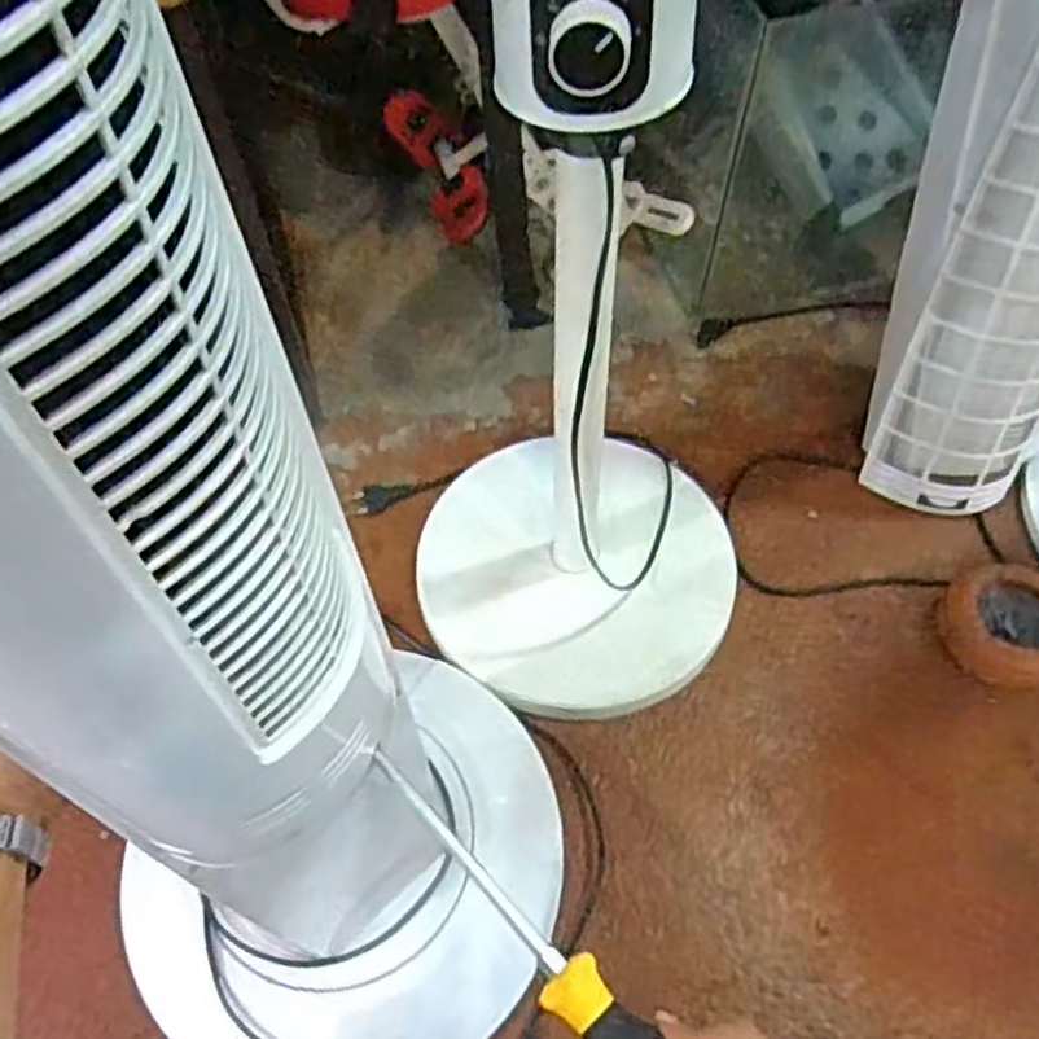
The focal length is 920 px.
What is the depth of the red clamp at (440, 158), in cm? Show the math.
Opposite edges: (400, 90), (479, 232)
Actual size: about 17.7 cm
Size in pixels = sqrt((479 - 400)^2 + (232 - 90)^2) = 162 px
Depth = focal length * actual size / size in pixels = 920 * 17.7 / 162 = 100.5 cm
